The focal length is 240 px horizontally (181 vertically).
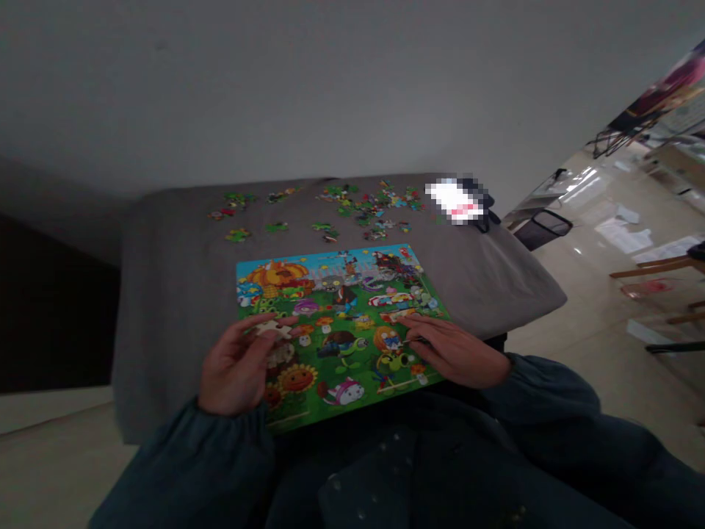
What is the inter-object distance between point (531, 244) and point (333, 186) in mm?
1448

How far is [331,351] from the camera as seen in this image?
1.074 ft

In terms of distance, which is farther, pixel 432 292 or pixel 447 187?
pixel 447 187

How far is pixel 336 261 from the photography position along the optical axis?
16.73 inches

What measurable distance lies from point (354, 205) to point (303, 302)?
293 mm

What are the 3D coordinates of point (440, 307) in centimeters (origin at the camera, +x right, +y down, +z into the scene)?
(14.7, 9.4, 37.2)

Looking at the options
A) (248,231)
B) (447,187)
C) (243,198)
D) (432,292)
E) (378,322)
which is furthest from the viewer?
(447,187)

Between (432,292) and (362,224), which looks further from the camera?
(362,224)

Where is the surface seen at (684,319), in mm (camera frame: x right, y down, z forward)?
(2066, 458, 1157)

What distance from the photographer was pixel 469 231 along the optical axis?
0.49 metres

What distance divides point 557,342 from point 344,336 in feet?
4.70

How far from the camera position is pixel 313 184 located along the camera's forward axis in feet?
1.76

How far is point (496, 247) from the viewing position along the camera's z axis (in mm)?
467

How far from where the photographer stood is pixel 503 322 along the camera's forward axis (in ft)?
1.18

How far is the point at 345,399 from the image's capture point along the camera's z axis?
29.0 cm

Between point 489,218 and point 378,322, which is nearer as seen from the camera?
point 378,322

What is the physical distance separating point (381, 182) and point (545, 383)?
568 millimetres

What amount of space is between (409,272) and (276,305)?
0.739 ft

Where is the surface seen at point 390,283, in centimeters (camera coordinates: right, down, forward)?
(6.7, 4.4, 39.9)

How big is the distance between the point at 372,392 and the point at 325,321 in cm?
13.6

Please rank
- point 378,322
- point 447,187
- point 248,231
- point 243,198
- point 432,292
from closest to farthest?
point 378,322 < point 432,292 < point 248,231 < point 243,198 < point 447,187

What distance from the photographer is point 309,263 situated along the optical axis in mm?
419

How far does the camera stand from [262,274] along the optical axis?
15.68 inches
